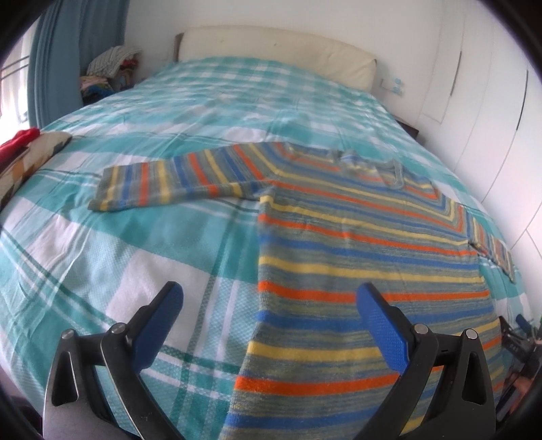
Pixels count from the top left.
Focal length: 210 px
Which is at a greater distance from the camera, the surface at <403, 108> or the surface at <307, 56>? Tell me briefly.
The farther one is the surface at <403, 108>.
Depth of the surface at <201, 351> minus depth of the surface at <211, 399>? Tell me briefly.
The gap is 0.9 in.
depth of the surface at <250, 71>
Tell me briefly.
44.7 in, roughly.
